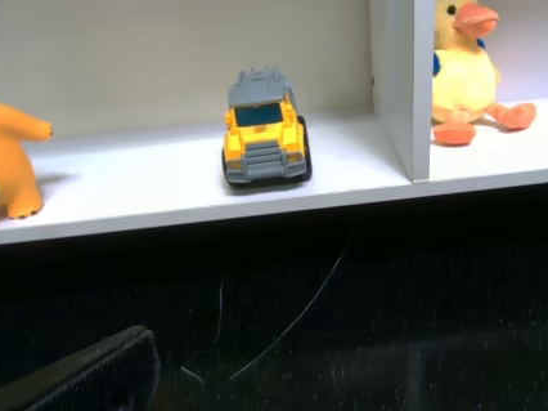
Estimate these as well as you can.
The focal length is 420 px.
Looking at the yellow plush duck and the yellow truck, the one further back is the yellow plush duck.
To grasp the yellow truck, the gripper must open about 54 mm.
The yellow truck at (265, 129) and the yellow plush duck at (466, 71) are 176 mm apart.
